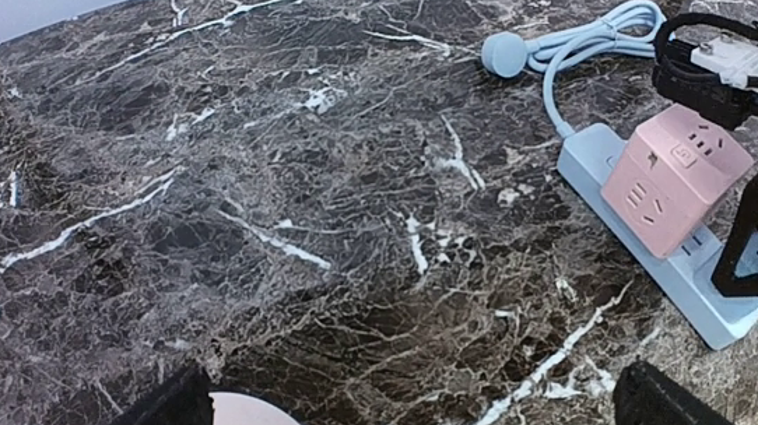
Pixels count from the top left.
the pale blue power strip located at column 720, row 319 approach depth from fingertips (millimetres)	102
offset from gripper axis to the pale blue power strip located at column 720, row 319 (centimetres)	17.6 to the right, then 9.5 down
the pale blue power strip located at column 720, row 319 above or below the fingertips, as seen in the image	above
